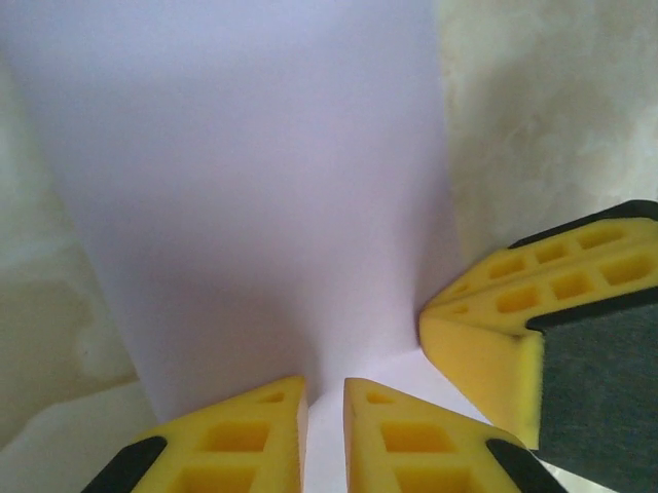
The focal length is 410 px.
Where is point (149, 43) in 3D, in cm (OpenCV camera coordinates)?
(-3.2, -3.8, 7.3)

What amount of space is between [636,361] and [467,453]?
44 millimetres

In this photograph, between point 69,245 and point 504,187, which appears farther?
point 504,187

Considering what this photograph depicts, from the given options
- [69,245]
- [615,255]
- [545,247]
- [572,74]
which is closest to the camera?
[69,245]

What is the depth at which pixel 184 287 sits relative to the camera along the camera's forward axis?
8.3 cm

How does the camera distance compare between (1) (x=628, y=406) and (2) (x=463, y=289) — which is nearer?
(1) (x=628, y=406)

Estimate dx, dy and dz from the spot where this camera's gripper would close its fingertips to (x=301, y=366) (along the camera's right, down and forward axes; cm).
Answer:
(-0.6, -0.5, 0.7)

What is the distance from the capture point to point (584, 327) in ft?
0.261

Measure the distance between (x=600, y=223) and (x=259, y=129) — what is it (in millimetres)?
95

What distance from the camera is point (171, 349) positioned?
8.3cm

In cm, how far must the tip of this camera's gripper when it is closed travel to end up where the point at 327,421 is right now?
1.8

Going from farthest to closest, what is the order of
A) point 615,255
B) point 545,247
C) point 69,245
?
point 545,247 → point 615,255 → point 69,245

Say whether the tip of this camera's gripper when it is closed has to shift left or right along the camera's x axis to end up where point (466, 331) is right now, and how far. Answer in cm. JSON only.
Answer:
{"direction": "right", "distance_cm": 3.5}

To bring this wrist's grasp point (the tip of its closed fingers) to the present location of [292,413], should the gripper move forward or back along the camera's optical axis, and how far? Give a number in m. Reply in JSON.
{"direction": "back", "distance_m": 0.021}

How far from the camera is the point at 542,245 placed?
117 mm

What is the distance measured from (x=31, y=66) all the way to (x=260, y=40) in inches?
1.65

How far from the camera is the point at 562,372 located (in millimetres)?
85

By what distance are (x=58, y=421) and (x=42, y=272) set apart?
0.028m

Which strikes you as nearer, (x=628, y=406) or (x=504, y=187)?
(x=628, y=406)

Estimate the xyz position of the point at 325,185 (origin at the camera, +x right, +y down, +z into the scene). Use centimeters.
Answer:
(0.1, -1.6, 9.7)

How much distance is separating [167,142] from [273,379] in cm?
5.8

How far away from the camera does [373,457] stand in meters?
0.060

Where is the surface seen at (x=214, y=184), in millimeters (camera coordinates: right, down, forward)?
(-22, -14, 83)

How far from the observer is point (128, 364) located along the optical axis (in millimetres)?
79

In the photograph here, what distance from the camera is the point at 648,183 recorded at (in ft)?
0.645

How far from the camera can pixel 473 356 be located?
100 millimetres
